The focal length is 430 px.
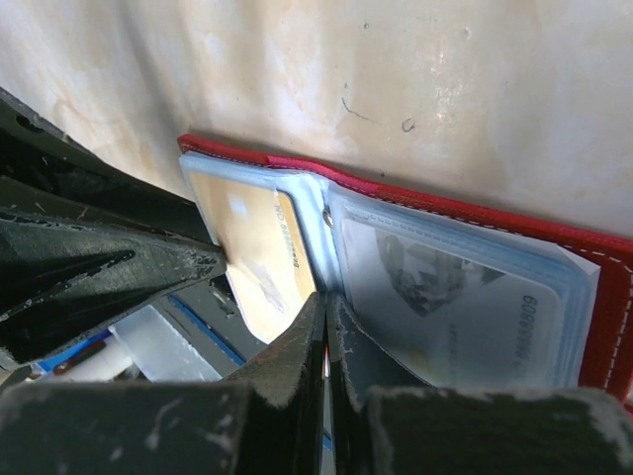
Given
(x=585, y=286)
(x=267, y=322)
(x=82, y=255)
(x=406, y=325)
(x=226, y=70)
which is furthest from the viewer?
(x=267, y=322)

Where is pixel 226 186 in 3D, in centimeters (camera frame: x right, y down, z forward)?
(-3.0, -1.7, 14.8)

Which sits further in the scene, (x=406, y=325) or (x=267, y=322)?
(x=267, y=322)

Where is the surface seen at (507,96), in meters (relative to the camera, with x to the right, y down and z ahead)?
(0.033, -0.025, 0.073)

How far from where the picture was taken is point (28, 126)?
0.163 m

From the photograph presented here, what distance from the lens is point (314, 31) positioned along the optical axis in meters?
0.098

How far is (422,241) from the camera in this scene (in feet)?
0.305

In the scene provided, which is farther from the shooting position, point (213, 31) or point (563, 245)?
point (213, 31)

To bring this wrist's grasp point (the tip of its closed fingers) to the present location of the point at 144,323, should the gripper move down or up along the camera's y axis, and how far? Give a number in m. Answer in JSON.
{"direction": "down", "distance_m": 0.074}

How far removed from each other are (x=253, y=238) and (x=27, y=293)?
81 mm

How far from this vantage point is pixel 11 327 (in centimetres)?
15.4

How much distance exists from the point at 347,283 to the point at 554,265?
60mm

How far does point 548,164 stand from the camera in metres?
0.073

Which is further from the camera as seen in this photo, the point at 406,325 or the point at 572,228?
the point at 406,325

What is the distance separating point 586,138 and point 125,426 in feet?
0.241

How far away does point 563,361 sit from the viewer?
0.081 m

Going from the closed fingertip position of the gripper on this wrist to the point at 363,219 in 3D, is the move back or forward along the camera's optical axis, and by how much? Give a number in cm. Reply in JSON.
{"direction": "back", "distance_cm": 4.4}

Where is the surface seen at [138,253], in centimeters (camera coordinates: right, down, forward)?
(-6.5, 0.6, 16.0)

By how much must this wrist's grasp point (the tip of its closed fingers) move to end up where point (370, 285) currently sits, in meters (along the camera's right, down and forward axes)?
(0.010, -0.009, -0.034)

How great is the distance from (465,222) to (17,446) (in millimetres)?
79

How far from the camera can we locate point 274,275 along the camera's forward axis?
0.524ft

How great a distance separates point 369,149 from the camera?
0.341 ft

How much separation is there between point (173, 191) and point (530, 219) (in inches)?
7.18

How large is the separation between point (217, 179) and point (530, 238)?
0.105 meters

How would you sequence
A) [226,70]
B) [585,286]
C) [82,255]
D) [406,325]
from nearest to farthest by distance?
1. [585,286]
2. [406,325]
3. [226,70]
4. [82,255]

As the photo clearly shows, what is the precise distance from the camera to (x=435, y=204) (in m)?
0.094

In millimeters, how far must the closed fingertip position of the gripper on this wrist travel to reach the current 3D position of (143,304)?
76
